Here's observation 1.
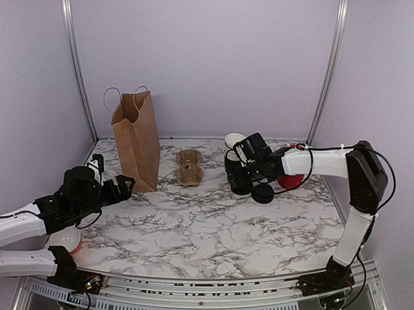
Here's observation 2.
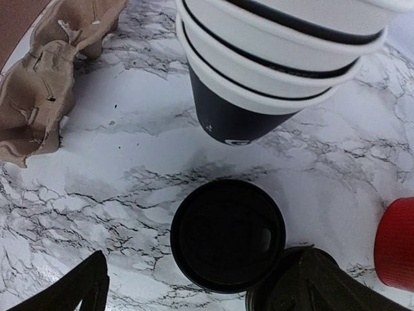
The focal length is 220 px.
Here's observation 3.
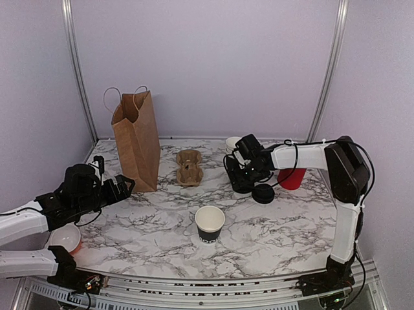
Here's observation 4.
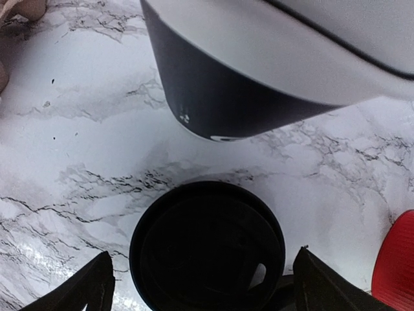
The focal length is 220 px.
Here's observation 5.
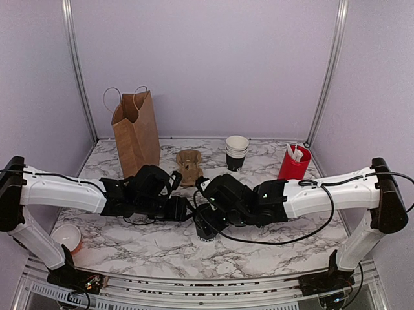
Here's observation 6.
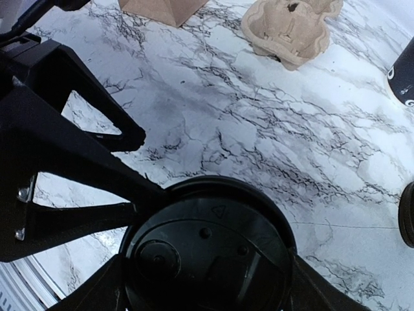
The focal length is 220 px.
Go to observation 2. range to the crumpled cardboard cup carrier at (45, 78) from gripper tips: 207 mm.
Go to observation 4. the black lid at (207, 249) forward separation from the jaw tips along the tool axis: 10 mm.
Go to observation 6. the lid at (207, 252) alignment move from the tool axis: 1 mm to the right, then 15 mm up.
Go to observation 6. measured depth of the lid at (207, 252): 84 mm.
